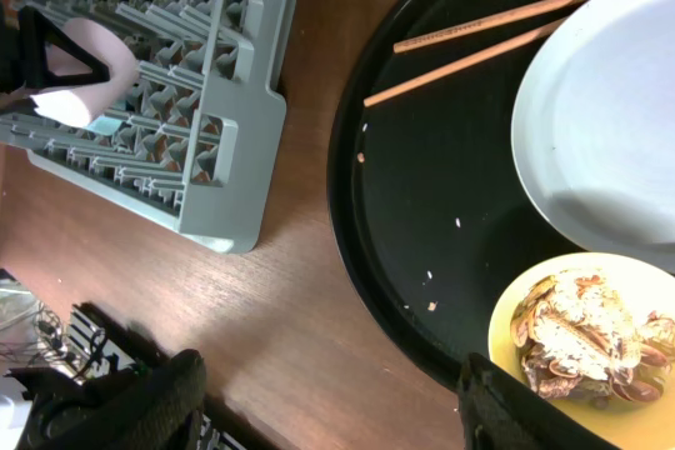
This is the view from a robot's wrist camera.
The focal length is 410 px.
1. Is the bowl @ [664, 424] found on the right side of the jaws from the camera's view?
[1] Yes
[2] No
1
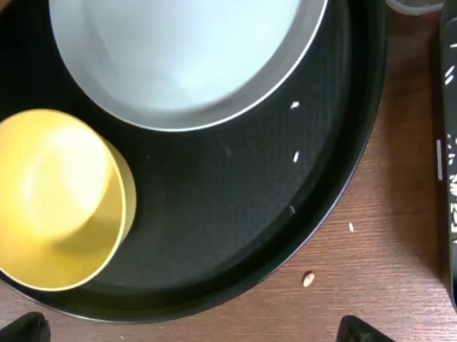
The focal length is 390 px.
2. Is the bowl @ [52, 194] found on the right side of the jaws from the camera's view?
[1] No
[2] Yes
1
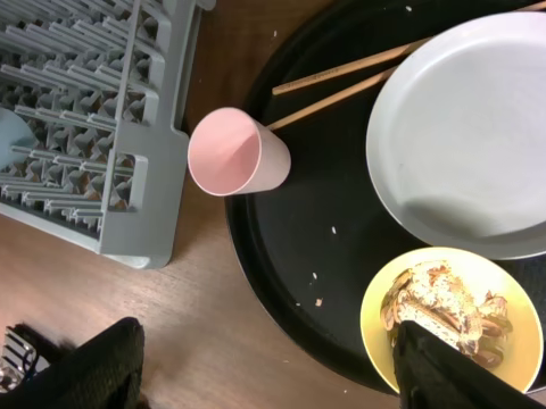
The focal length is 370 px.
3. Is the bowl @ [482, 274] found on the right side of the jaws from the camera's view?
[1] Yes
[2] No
1
